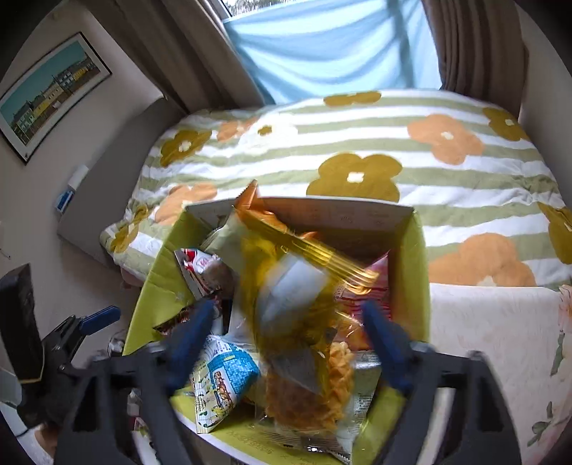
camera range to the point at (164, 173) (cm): 94.1
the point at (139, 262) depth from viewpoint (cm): 65.4
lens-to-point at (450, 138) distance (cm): 53.7
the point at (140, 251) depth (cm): 67.2
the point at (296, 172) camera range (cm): 70.4
